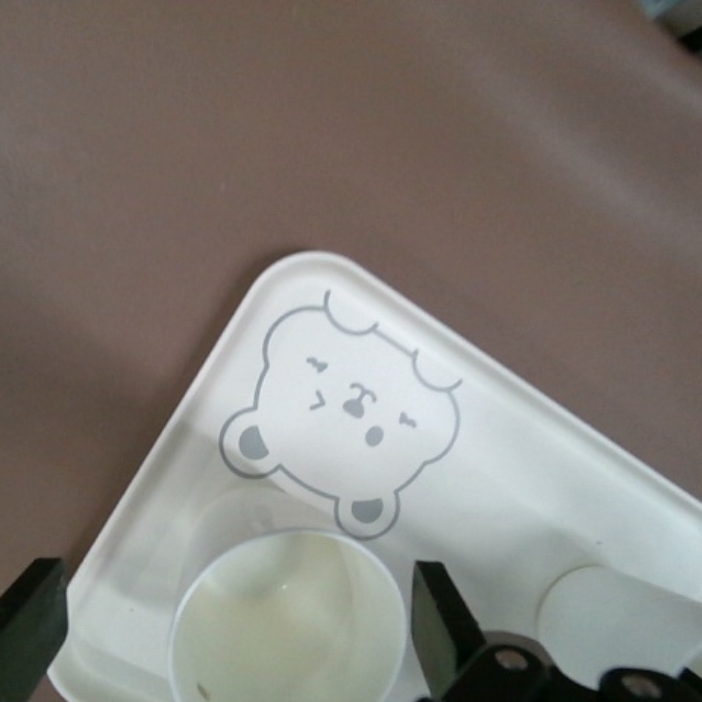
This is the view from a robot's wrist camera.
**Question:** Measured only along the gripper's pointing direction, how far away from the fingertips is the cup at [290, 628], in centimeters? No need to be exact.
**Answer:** 8

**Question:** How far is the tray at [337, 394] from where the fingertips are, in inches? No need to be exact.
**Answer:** 5

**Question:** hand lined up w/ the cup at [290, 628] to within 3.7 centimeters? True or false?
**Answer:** false

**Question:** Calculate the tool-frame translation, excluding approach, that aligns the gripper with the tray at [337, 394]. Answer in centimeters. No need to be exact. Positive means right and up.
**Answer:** [4, 4]

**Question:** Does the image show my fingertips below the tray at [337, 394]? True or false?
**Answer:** true

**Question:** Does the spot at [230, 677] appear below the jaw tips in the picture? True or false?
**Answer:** true

